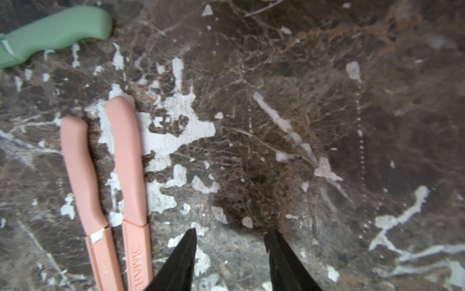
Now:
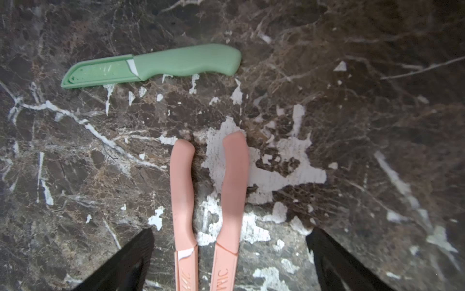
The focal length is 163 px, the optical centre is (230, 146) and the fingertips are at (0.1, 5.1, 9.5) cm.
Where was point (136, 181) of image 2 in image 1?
[41, 172]
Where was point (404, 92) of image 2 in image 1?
[268, 26]
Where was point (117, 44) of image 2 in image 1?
out of view
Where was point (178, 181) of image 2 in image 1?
[74, 162]
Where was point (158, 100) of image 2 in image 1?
[45, 80]
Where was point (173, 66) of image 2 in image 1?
[44, 38]
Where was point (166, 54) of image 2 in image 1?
[34, 27]
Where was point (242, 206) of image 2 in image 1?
[140, 176]
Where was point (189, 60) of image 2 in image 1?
[58, 29]
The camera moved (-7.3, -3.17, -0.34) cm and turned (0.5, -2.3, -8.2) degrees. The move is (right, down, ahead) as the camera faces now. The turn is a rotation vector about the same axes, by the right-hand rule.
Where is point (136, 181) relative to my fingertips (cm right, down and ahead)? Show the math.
Match in image 1: (41, 172)
Lens distortion: small
With the camera's turn undone = (41, 172) rotated by (-0.5, 2.3, 8.2) degrees = (54, 147)
Shift in x = 54 - 136 = -82 px
Pixels from centre = 54 - 230 = -176 px
Depth = (focal length * move right - pixels from centre * move ahead) / shift = (163 * (-7.3) - (-176) * (-0.34)) / (-82) = (-1189.9 - 59.84) / (-82) = -1249.74 / (-82) = 15.2 cm
Right of the camera ~ -8.8 cm
Down from the camera ~ 3.1 cm
Offset = (right, down, depth) - fingertips = (-8.8, 3.1, 15.2) - (0.1, 5.1, 9.5) = (-8.9, -2.0, 5.7) cm
Between the fingers? no
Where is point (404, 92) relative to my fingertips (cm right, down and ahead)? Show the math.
Match in image 1: (268, 26)
Lens distortion: small
With the camera's turn undone = (268, 26) rotated by (-0.5, 2.3, 8.2) degrees = (292, 34)
Shift in x = 292 - 404 = -112 px
Pixels from centre = 292 - 230 = 62 px
Depth = (focal length * move right - pixels from centre * move ahead) / shift = (163 * (-7.3) - 62 * (-0.34)) / (-112) = (-1189.9 - (-21.08)) / (-112) = -1168.82 / (-112) = 10.4 cm
Right of the camera ~ 11.1 cm
Down from the camera ~ -3.2 cm
Offset = (right, down, depth) - fingertips = (11.1, -3.2, 10.4) - (0.1, 5.1, 9.5) = (11.0, -8.3, 0.9) cm
Between the fingers? no
